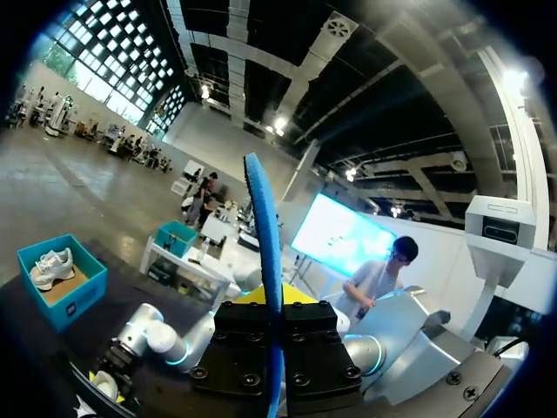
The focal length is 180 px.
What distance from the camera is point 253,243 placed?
4.863 meters

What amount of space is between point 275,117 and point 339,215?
594.3 centimetres

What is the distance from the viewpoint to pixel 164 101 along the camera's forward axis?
6.313 meters

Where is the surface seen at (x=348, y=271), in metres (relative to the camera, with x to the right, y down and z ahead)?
(0.762, 0.617, 1.794)

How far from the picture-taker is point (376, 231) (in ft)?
5.787

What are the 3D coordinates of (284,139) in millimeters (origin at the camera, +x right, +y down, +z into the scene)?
(307, -3150, 7459)

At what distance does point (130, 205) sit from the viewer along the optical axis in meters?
3.268

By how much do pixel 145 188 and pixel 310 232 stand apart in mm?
5487

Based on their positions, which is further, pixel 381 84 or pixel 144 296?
pixel 381 84

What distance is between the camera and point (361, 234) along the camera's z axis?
1797 mm

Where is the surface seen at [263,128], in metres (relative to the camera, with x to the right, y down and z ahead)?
(-0.580, -3.592, 7.212)

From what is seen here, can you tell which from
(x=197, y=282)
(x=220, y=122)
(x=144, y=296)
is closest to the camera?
(x=144, y=296)

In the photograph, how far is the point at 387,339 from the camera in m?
0.328

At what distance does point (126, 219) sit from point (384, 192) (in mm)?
8081

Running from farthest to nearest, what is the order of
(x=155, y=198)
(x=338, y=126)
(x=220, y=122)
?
(x=220, y=122) → (x=338, y=126) → (x=155, y=198)

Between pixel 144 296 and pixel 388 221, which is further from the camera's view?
pixel 388 221

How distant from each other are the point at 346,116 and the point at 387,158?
1.944 meters

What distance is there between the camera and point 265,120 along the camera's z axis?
6973 millimetres

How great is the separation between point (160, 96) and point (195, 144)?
127.41 inches

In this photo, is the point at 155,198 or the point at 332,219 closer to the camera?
the point at 332,219

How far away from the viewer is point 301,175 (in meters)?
6.837

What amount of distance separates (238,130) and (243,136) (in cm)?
40.0

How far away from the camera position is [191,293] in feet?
4.809
